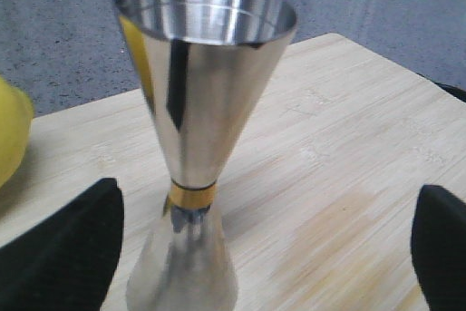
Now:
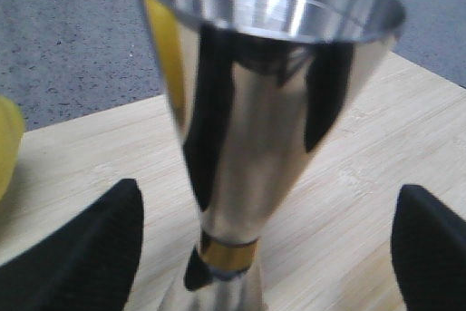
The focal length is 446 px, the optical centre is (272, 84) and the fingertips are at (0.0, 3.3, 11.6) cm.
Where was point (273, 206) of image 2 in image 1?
[221, 162]
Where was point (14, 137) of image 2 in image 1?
[26, 120]
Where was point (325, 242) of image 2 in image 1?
[284, 202]
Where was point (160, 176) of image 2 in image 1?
[148, 153]
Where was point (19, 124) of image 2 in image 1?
[29, 111]
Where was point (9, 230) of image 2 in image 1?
[23, 196]
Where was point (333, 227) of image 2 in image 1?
[291, 191]
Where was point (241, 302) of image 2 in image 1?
[204, 233]
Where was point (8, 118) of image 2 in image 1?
[21, 104]
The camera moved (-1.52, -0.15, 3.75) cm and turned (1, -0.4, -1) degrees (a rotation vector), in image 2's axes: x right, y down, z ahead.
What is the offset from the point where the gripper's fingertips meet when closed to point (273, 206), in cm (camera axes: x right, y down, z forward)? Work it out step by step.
Match in image 1: (221, 162)
Lens distortion: small
Without the rotation = (221, 162) rotated by (-1, 0.4, 1) degrees = (223, 169)
Shift in x = 223 - 273 = -50 px
Pixels from centre = 223 - 272 = -49 px
Depth = (focal length · move right - pixels from centre · move ahead) / shift = (446 · (-1.52) - (-49) · 3.75) / (-50) = (-677.92 - (-183.75)) / (-50) = -494.17 / (-50) = 9.9 cm
Right of the camera = (x - centre x) · depth / focal length = (273 - 272) · 9.9 / 446 = 0.0 cm
Down from the camera = (y - centre y) · depth / focal length = (206 - 84) · 9.9 / 446 = 2.7 cm
From the fingertips = (right, down, depth) - fingertips = (0.0, 2.7, 9.9) - (0.0, 3.3, 11.6) = (0.0, -0.6, -1.7) cm
Would the fingertips close on that exact spot? maybe
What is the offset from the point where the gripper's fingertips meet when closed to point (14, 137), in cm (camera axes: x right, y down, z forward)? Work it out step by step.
Match in image 1: (26, 120)
Lens distortion: small
Without the rotation = (26, 120) rotated by (-1, 0.4, 1) degrees = (29, 123)
Shift in x = 29 - 14 = 15 px
Pixels from centre = 29 - 272 = -243 px
Depth = (focal length · move right - pixels from centre · move ahead) / shift = (446 · (-1.52) - (-243) · 3.75) / 15 = (-677.92 - (-911.25)) / 15 = 233.33 / 15 = 15.6 cm
Right of the camera ≈ -8.9 cm
Down from the camera ≈ 1.8 cm
From the fingertips = (right, down, depth) - fingertips = (-8.9, 1.8, 15.6) - (0.0, 3.3, 11.6) = (-8.9, -1.5, 4.0) cm
Would the fingertips close on that exact spot? no
